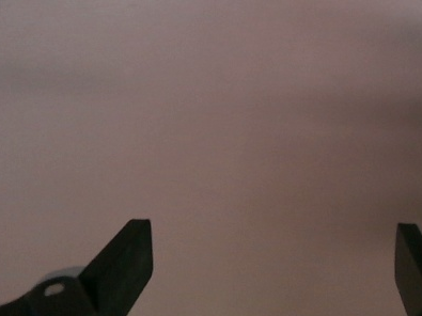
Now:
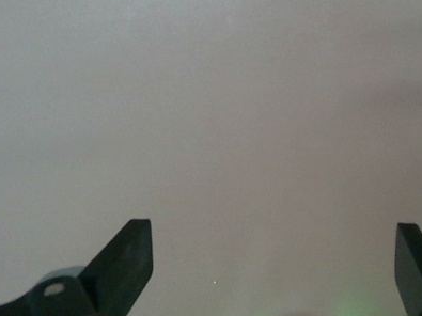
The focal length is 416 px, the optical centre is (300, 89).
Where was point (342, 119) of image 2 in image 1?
[237, 202]
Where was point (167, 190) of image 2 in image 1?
[10, 247]
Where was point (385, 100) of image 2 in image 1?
[288, 191]
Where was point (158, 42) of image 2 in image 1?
[28, 75]
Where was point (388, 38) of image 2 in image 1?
[305, 126]
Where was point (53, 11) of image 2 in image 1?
out of view
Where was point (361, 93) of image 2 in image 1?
[264, 179]
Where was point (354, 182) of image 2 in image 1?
[237, 270]
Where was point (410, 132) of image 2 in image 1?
[310, 229]
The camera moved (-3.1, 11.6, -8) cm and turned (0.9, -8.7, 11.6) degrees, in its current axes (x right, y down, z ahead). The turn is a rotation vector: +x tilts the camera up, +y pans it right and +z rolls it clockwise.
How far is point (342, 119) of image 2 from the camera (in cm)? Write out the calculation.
Same point in image 1: (237, 202)
Lens distortion: small
Corrected for the turn = (237, 202) rotated by (-0.9, 8.7, -11.6) degrees = (325, 212)
Shift in y = 212 − 119 = 93 px
Pixels from centre = 212 − 89 = 123 px
Depth = (focal length × move down − pixels from centre × move ahead) ÷ shift = (416 × 11.6 − 123 × (-8)) ÷ 93 = (4825.6 − (-984)) ÷ 93 = 5809.6 ÷ 93 = 62.5 cm
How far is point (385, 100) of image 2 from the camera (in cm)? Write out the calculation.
Same point in image 1: (288, 191)
Lens distortion: small
Corrected for the turn = (288, 191) rotated by (-0.9, 8.7, -11.6) degrees = (373, 193)
Shift in y = 193 − 100 = 93 px
Pixels from centre = 193 − 89 = 104 px
Depth = (focal length × move down − pixels from centre × move ahead) ÷ shift = (416 × 11.6 − 104 × (-8)) ÷ 93 = (4825.6 − (-832)) ÷ 93 = 5657.6 ÷ 93 = 60.8 cm
